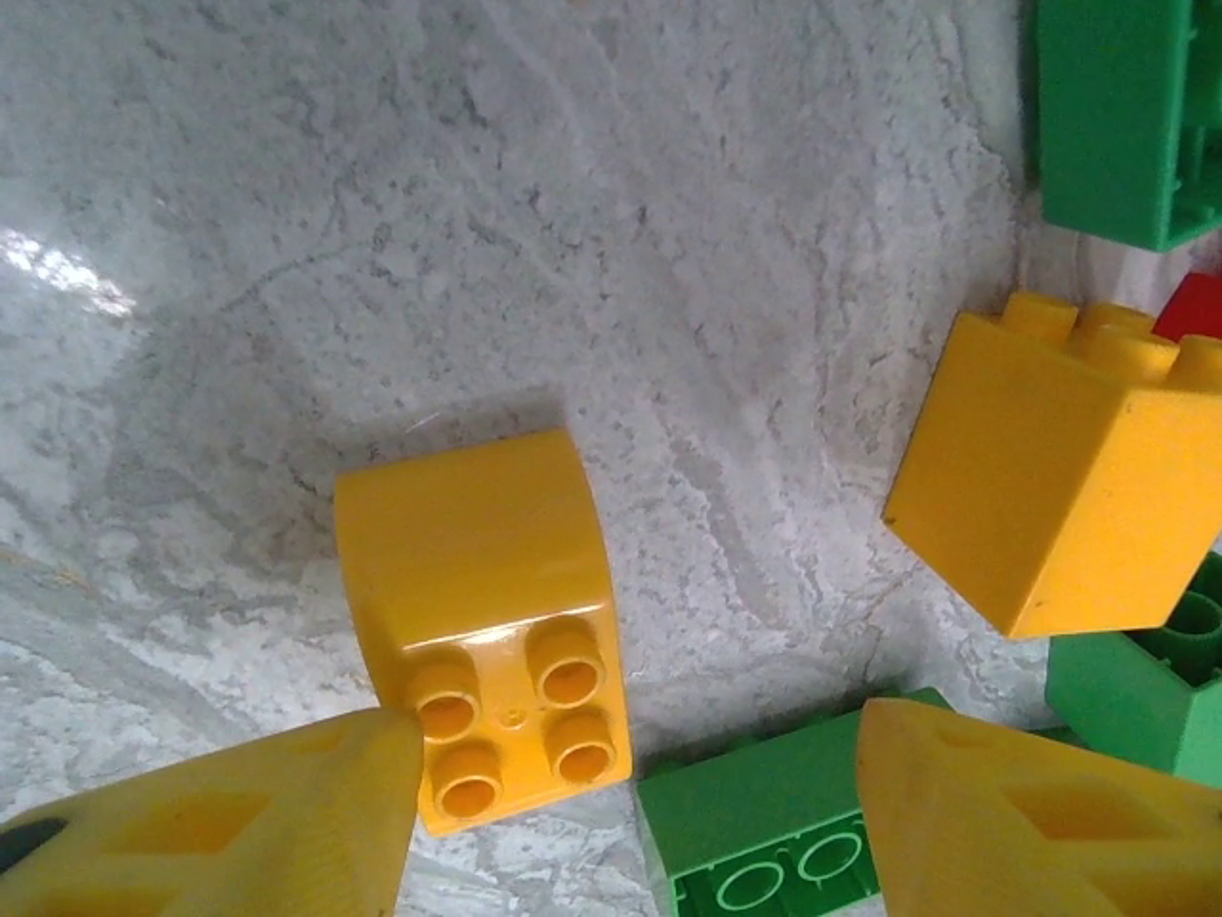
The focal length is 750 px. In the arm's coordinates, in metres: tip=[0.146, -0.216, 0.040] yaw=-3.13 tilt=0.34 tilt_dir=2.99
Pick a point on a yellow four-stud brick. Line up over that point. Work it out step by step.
Yellow four-stud brick: pixel (487, 621)
Where the gripper would land: (609, 691)
Error right in the image ≈ -0.015 m
Error up in the image ≈ 0.016 m
Image right, in the arm's axes = (cos(yaw), sin(yaw)) = (cos(-3.13), sin(-3.13)) = (-1.000, -0.012)
Image up, in the arm's axes = (-sin(yaw), cos(yaw)) = (0.012, -1.000)
Move = error right × image right + error up × image up = -0.015 × (-1.000, -0.012) + 0.016 × (0.012, -1.000) = (0.015, -0.016) m
Goal = tip + move = (0.146, -0.216) + (0.015, -0.016) = (0.161, -0.232) m
Length of the move = √(0.015² + (-0.016)²) = 0.022 m
Already lined up (within 0.02 m)? 0.022 ≥ 0.02, so no
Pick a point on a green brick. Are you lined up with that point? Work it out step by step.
Green brick: pixel (764, 860)
Where the gripper would land: (609, 691)
Error right in the image ≈ 0.027 m
Error up in the image ≈ -0.050 m
Image right, in the arm's axes = (cos(yaw), sin(yaw)) = (cos(-3.13), sin(-3.13)) = (-1.000, -0.012)
Image up, in the arm's axes = (-sin(yaw), cos(yaw)) = (0.012, -1.000)
Move = error right × image right + error up × image up = 0.027 × (-1.000, -0.012) + (-0.050) × (0.012, -1.000) = (-0.028, 0.050) m
Goal = tip + move = (0.146, -0.216) + (-0.028, 0.050) = (0.118, -0.166) m
Length of the move = √((-0.028)² + 0.050²) = 0.057 m
Lined up (within 0.02 m)? 0.057 ≥ 0.02, so no
